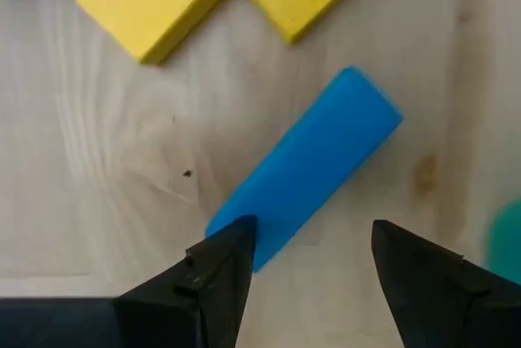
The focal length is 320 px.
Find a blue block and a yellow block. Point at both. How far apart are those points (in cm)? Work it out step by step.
Blue block: at (344, 126), depth ≈ 10.4 cm
Yellow block: at (148, 24), depth ≈ 9.4 cm
Difference in the image plane ≈ 6.7 cm
Depth difference = 10.4 − 9.4 = 1.0 cm
Straight-line distance = √(difference in the image plane² + depth difference²) = √(6.7² + 1.0²) = 6.8 cm
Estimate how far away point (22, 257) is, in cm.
12.8
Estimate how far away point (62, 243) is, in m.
0.127
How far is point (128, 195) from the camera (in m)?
0.122
